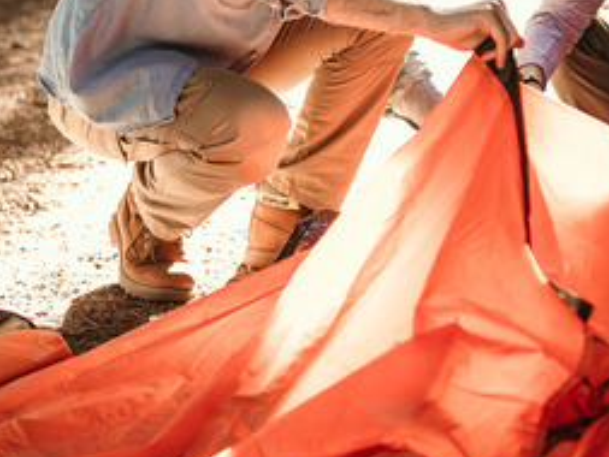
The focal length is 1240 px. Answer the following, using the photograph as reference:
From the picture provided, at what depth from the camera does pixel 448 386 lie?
236cm

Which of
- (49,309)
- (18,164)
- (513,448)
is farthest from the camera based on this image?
(18,164)

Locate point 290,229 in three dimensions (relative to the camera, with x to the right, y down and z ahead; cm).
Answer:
(-4, 0, 350)

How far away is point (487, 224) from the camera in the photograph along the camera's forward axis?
8.02 feet

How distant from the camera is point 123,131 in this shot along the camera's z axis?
3.13 metres

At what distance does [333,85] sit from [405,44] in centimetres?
24

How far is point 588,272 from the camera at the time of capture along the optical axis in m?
2.57

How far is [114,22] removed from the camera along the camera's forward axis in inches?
120

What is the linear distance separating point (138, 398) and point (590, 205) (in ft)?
3.33

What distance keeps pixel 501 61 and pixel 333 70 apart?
1038 millimetres

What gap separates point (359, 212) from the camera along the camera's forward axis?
8.14 feet

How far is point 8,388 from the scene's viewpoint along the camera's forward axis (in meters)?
2.58

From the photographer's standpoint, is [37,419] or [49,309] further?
[49,309]

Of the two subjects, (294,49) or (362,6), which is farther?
(294,49)

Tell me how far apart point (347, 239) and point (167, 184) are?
0.81m

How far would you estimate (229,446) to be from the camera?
7.79 feet

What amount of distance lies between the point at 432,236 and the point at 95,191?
6.67ft

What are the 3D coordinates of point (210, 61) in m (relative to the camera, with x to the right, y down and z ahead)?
(-0.24, -0.43, 3.17)

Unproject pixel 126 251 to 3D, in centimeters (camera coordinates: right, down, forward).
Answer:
(-48, 6, 339)

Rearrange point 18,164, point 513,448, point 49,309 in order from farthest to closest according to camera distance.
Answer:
point 18,164, point 49,309, point 513,448

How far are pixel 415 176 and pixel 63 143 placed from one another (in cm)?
252

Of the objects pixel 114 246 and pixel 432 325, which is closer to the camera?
pixel 432 325

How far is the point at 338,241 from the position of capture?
8.16 feet
